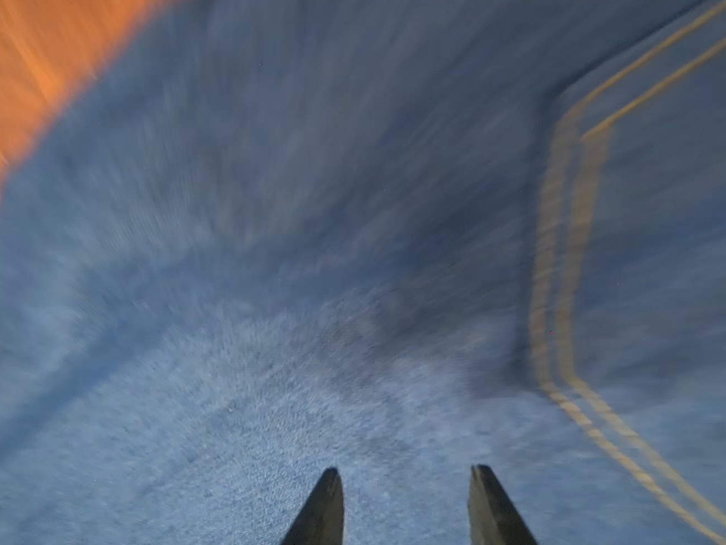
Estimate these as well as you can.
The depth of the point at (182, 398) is 14.5 centimeters.
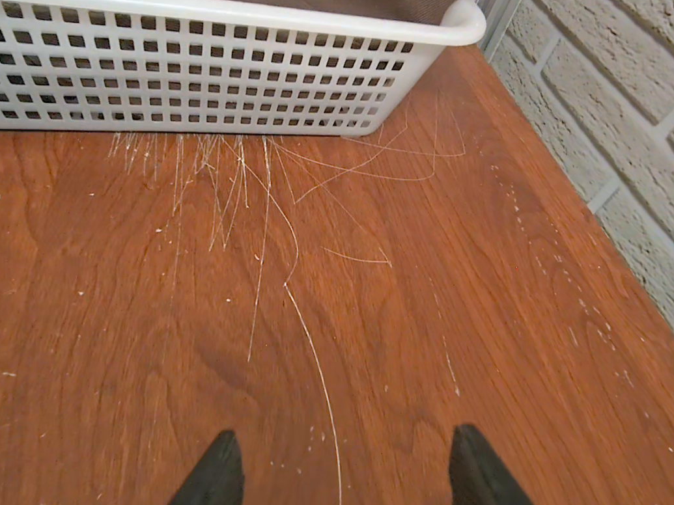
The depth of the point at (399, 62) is 24.7 centimeters.
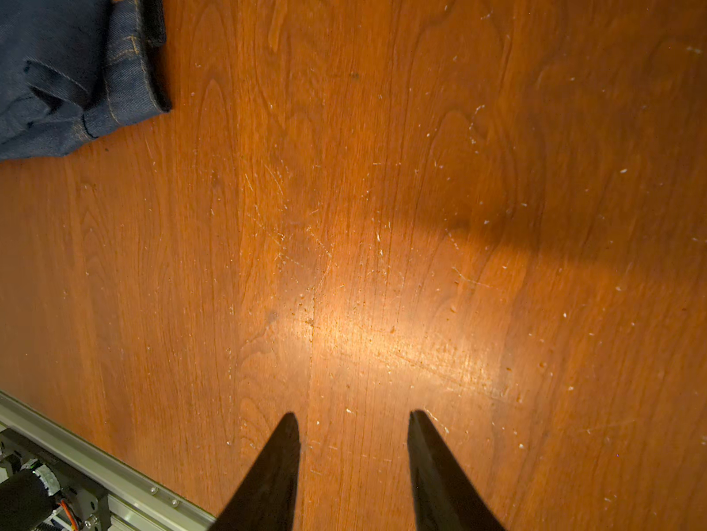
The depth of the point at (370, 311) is 17.5 centimeters.
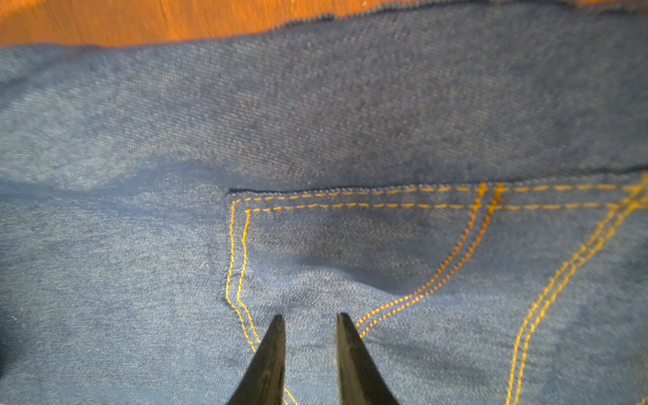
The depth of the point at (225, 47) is 8.7 centimeters.
